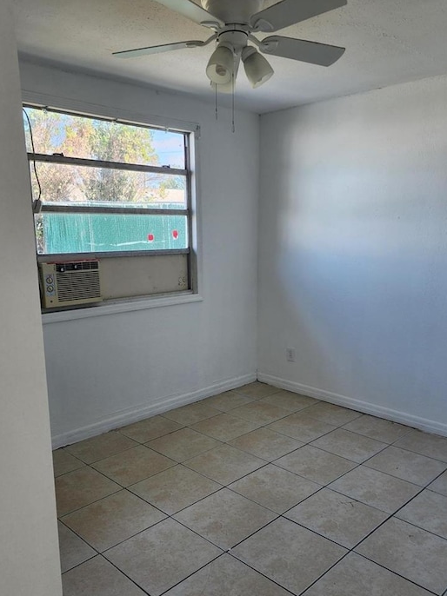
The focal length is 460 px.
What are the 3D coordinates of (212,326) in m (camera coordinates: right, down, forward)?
(-0.10, 0.25, 4.03)

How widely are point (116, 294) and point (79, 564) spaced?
1877 mm

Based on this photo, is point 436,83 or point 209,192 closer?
point 436,83

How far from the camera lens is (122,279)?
135 inches

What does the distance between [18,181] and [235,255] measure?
3.20m

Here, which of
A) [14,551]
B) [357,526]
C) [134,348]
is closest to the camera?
[14,551]

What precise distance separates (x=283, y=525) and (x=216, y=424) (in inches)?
51.0

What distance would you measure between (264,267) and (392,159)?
4.73ft

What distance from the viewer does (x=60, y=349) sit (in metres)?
3.04

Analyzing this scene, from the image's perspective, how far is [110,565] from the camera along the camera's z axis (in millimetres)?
1960

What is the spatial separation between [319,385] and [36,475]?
3.20m

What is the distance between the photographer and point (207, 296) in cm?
396

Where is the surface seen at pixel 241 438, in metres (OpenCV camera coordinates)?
(0.13, 1.01, 3.23)

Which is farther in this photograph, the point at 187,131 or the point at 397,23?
the point at 187,131

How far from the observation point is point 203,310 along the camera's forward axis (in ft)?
12.9

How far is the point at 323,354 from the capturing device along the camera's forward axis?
391 cm

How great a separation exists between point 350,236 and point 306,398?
1.45 m

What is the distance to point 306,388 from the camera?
4.07m

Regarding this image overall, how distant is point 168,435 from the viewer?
129 inches

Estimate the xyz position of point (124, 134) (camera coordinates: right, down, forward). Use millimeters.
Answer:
(-706, -1165, 3339)

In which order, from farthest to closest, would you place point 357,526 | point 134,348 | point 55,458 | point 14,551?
1. point 134,348
2. point 55,458
3. point 357,526
4. point 14,551

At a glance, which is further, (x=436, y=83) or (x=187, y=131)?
(x=187, y=131)

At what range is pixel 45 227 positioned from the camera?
297 centimetres
